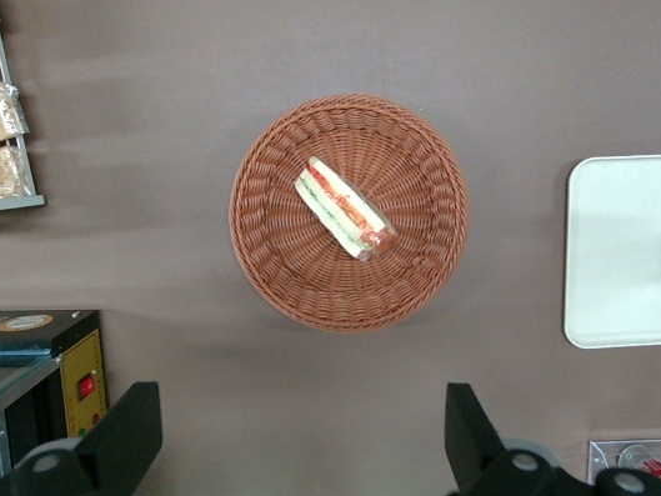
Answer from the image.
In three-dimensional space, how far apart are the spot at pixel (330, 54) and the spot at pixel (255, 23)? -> 0.098 m
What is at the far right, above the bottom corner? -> A white rectangular tray
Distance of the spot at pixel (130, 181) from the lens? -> 0.617 m
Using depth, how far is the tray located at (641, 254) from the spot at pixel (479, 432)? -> 0.637 m
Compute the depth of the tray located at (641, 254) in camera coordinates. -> 0.628 m
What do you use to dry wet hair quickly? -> A hair dryer
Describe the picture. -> A wrapped sandwich sits in a round woven basket on a grey surface, with a white tray to the right, a black and yellow device at lower left, and dark gripper fingers at the bottom.
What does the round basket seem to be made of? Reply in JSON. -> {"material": "wicker"}
